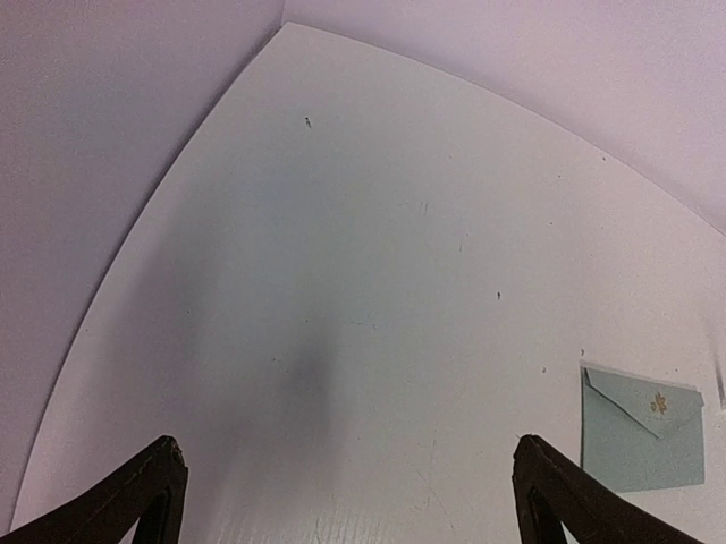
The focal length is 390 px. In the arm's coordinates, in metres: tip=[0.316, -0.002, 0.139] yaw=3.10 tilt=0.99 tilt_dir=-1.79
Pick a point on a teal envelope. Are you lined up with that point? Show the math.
Teal envelope: at (641, 424)
Going straight down, the gripper lands at: (292, 465)
Error right in the picture ≈ 0.320 m
Error up in the picture ≈ 0.005 m
Picture right, in the arm's axes = (cos(yaw), sin(yaw)) = (cos(3.10), sin(3.10)) = (-0.999, 0.042)
Picture up, in the arm's axes = (-sin(yaw), cos(yaw)) = (-0.042, -0.999)
Move = error right · picture right + error up · picture up = 0.320 · (-0.999, 0.042) + 0.005 · (-0.042, -0.999) = (-0.320, 0.008) m
Target = tip + move = (0.316, -0.002) + (-0.320, 0.008) = (-0.004, 0.006) m
Length of the move = √((-0.320)² + 0.008²) = 0.320 m
Lined up (within 0.02 m)? 0.320 ≥ 0.02, so no
